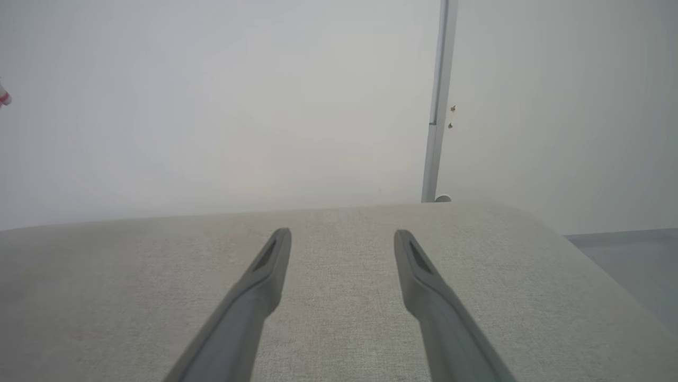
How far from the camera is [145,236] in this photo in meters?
0.399

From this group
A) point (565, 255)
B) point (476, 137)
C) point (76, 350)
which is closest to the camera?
point (76, 350)

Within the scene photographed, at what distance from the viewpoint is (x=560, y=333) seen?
22.6 cm

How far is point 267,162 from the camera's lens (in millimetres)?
571

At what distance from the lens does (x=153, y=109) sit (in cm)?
50.9

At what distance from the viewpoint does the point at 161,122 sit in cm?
52.3

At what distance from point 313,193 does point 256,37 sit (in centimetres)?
32.7

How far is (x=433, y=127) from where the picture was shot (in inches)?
23.22

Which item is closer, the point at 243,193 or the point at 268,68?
the point at 268,68

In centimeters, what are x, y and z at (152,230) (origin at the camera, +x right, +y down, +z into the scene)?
(-29.8, 6.4, 41.8)

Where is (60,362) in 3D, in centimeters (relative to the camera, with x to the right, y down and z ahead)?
(-24.9, 15.4, 22.0)

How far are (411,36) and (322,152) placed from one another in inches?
10.93

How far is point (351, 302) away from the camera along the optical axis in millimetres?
263

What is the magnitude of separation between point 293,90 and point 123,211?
48.9cm

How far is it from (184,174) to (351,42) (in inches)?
17.45

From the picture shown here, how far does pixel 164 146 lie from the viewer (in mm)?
545

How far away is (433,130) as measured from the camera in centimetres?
59.4

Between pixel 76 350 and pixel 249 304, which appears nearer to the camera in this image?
pixel 249 304

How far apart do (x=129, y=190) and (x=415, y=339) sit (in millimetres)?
656

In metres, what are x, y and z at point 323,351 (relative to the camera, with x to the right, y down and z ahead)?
(-0.012, 0.136, 0.221)

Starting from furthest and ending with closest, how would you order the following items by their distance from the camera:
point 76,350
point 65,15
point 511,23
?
point 511,23 → point 65,15 → point 76,350

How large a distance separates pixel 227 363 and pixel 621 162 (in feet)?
3.355
